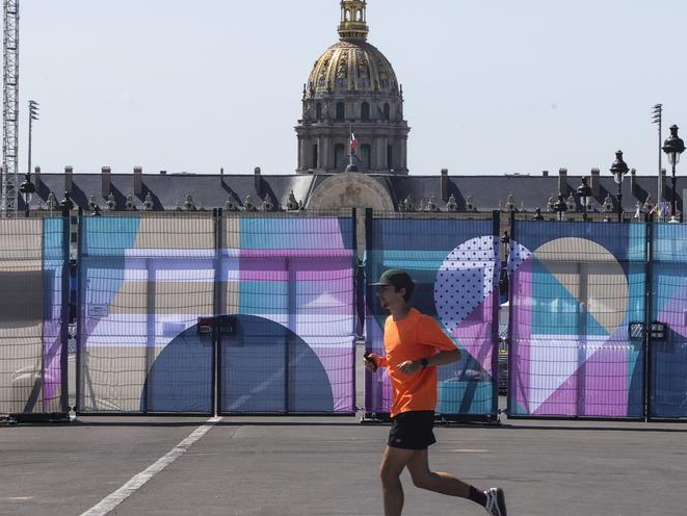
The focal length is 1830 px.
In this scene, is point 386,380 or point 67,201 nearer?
point 386,380

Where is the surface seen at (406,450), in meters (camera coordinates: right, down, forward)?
(0.39, 1.19, 11.28)

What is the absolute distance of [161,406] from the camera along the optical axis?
2389 cm

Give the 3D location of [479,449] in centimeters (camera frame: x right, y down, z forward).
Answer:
(146, 206, 1960)

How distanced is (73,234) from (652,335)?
7.83 m

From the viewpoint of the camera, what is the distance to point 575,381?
23.5 m

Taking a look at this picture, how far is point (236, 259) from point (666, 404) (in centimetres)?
588

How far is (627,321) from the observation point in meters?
23.4

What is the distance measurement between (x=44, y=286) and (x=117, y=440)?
11.7 ft

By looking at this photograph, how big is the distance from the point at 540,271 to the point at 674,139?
30.1m

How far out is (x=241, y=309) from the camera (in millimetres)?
23860

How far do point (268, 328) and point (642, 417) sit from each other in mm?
4972

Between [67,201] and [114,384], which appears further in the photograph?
[67,201]

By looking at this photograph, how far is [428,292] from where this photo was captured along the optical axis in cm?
2396

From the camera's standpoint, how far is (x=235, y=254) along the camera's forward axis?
23.9 m

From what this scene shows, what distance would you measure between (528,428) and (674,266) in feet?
9.17

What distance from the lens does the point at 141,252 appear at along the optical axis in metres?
24.0

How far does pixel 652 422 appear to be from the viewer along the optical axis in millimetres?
24720

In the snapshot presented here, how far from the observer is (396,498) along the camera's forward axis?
11.1m

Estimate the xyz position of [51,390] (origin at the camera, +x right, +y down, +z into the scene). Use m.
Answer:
(-3.78, 1.71, 23.74)
